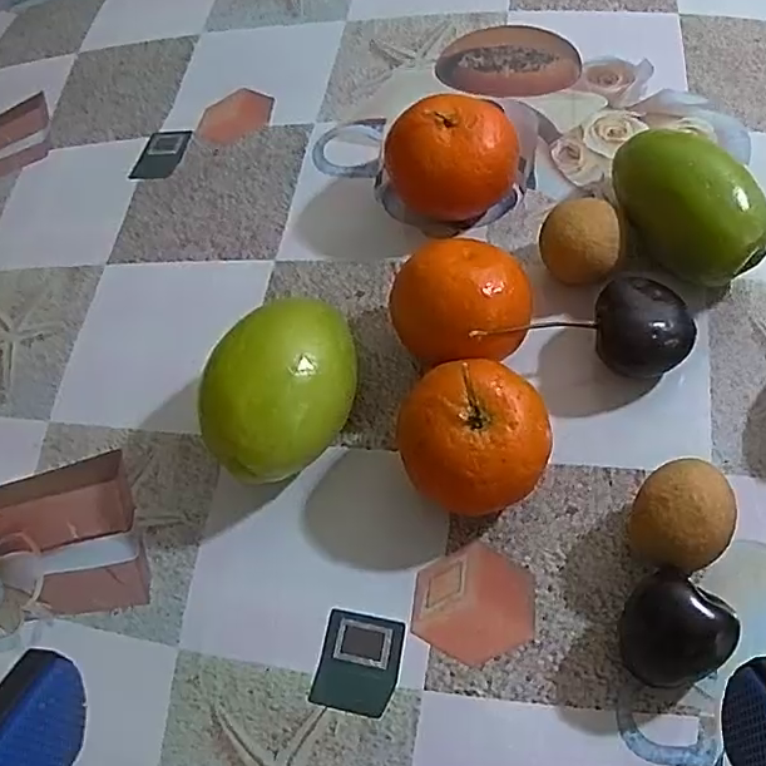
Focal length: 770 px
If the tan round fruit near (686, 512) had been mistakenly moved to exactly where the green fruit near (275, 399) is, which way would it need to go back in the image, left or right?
right

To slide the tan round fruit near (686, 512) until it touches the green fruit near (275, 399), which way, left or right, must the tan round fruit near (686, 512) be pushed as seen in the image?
left

